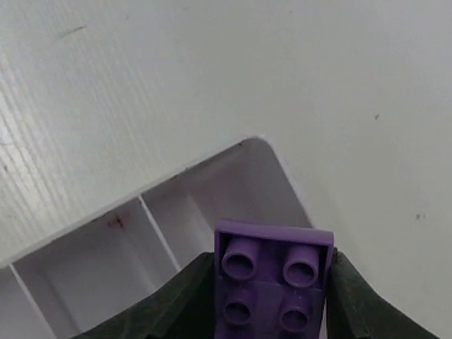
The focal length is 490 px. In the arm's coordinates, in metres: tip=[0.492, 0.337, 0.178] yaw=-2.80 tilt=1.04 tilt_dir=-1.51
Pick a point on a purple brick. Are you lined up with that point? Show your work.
Purple brick: at (271, 266)
Going straight down, the gripper lands at: (270, 263)
Gap right in the picture ≈ -0.003 m
Gap up in the picture ≈ -0.001 m
Picture right, in the arm's axes = (cos(yaw), sin(yaw)) = (cos(-2.80), sin(-2.80)) = (-0.942, -0.335)
Picture up, in the arm's axes = (-sin(yaw), cos(yaw)) = (0.335, -0.942)
Move = gap right × picture right + gap up × picture up = -0.003 × (-0.942, -0.335) + (-0.001) × (0.335, -0.942) = (0.002, 0.002) m
Target = tip + move = (0.492, 0.337) + (0.002, 0.002) = (0.494, 0.339) m
Length of the move = √(0.002² + 0.002²) = 0.003 m
Lined up (within 0.02 m)? 0.003 < 0.02, so yes
